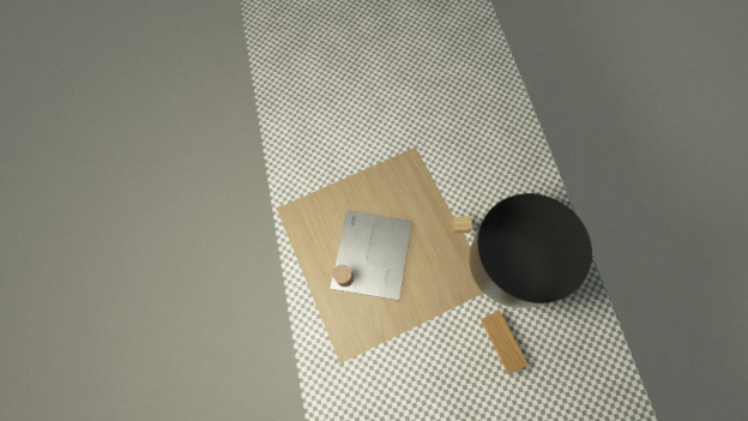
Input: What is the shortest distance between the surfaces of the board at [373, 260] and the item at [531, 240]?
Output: 12.3 centimetres.
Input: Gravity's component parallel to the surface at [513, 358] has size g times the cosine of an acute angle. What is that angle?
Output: 90 degrees.
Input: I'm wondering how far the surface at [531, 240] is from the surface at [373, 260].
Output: 32.1 centimetres.
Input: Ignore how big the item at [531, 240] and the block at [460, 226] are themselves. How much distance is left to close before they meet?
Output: 1.0 centimetres.
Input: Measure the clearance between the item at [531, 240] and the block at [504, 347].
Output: 1.3 centimetres.
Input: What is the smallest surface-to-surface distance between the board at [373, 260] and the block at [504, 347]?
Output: 15.9 centimetres.
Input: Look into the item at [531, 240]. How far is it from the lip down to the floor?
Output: 11.8 centimetres.
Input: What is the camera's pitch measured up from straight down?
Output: 19 degrees.
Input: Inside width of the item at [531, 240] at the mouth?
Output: 19.3 centimetres.
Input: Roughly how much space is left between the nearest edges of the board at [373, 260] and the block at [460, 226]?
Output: 8.3 centimetres.
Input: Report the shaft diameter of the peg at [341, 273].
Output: 3.5 centimetres.
